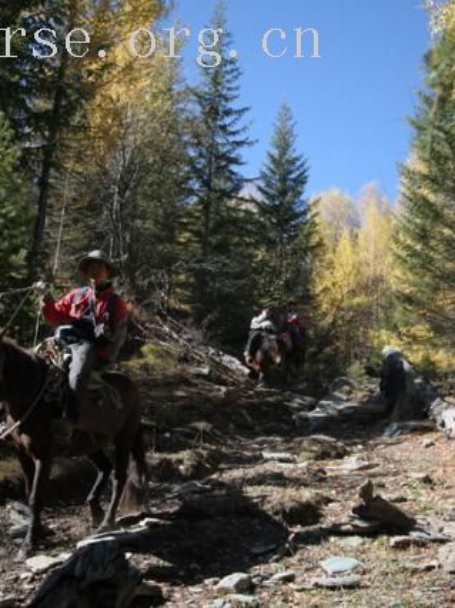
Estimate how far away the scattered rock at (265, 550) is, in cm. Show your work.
Endpoints: (250, 552), (276, 548)
Real size ≈ 25.9 cm
Size in the image = sqrt((276 - 250)^2 + (552 - 548)^2) = 26 px
Focal length ≈ 610 px
Distance from the camera = focal length * real size / size in the image = 610 * 25.9 / 26 = 607.7 cm
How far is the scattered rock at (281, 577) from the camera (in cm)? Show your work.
Endpoints: (268, 578), (296, 576)
Real size ≈ 23.8 cm
Size in the image = sqrt((296 - 268)^2 + (578 - 576)^2) = 28 px
Distance from the camera = focal length * real size / size in the image = 610 * 23.8 / 28 = 518.5 cm
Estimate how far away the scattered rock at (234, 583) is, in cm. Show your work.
Endpoints: (214, 585), (253, 585)
Real size ≈ 32.0 cm
Size in the image = 253 - 214 = 39 px
Distance from the camera = focal length * real size / size in the image = 610 * 32.0 / 39 = 500.5 cm
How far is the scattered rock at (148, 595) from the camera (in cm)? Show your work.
Endpoints: (133, 597), (164, 597)
Real size ≈ 24.8 cm
Size in the image = 164 - 133 = 31 px
Distance from the camera = focal length * real size / size in the image = 610 * 24.8 / 31 = 488.0 cm
